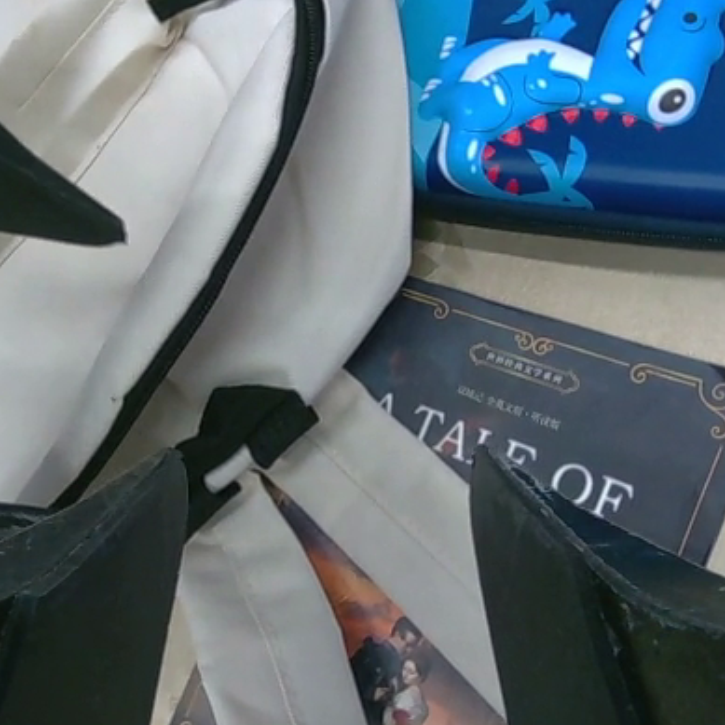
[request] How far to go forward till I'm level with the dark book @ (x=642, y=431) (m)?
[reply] 0.053m
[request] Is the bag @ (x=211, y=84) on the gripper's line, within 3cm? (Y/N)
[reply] N
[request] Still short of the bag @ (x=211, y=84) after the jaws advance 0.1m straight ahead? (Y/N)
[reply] Y
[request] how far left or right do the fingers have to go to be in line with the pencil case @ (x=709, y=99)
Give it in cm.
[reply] right by 12.1cm
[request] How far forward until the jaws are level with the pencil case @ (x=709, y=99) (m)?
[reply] 0.134m
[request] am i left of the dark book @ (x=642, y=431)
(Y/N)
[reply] Y
